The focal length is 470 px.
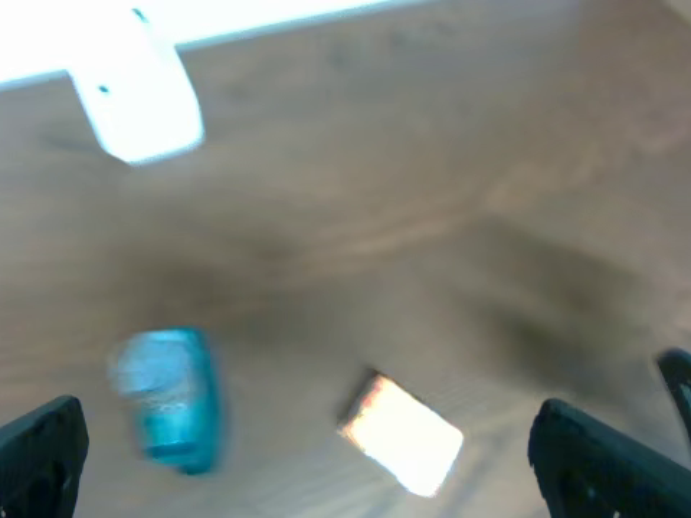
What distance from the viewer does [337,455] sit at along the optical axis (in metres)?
0.359

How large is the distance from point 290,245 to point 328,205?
0.200ft

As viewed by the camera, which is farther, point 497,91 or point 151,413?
point 497,91

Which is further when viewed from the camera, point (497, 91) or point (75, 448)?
point (497, 91)

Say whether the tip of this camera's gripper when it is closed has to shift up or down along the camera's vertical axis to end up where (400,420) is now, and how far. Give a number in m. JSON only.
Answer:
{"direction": "down", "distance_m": 0.087}

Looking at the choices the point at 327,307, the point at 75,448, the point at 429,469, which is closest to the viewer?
the point at 75,448

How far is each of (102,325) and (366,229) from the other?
25.2 cm

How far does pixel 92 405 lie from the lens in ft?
1.119

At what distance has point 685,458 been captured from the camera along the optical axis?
412 millimetres

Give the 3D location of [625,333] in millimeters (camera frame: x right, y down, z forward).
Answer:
(261, 69, 458)

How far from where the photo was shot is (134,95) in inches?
16.08

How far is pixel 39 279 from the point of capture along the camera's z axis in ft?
1.235

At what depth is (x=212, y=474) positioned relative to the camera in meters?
0.336

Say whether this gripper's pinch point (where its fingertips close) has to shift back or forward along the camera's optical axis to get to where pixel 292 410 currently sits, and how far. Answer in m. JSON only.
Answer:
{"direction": "forward", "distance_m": 0.273}

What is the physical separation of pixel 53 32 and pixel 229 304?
0.349 meters

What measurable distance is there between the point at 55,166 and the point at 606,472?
495 mm

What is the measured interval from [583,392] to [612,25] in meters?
0.557

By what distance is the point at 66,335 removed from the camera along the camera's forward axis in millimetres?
360

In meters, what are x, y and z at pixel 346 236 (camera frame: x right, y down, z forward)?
(0.000, -0.021, 0.451)

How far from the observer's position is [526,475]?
0.379 metres

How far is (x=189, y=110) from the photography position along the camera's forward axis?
1.432 ft

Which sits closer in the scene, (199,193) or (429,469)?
(429,469)

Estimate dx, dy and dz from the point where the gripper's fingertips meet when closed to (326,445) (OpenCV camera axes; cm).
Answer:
(-0.6, 11.0, 26.6)

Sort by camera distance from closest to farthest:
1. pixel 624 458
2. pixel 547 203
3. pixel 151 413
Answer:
pixel 624 458
pixel 151 413
pixel 547 203

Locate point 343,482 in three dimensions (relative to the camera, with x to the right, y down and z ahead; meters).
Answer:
(-0.002, 0.168, 0.351)

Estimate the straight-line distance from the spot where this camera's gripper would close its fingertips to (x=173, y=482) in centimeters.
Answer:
29.1

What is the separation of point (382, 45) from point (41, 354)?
1.671 ft
